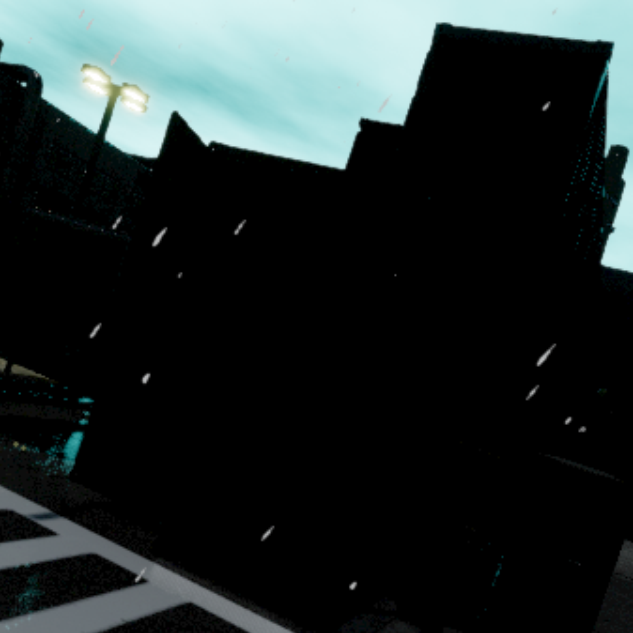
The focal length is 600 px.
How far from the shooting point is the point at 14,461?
992cm

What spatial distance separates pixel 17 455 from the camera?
1029 centimetres

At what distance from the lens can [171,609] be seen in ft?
20.0

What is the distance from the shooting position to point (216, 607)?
6.41 m

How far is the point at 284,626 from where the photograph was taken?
6354 millimetres

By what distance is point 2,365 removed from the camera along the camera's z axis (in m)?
17.8

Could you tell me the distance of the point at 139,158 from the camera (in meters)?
60.7
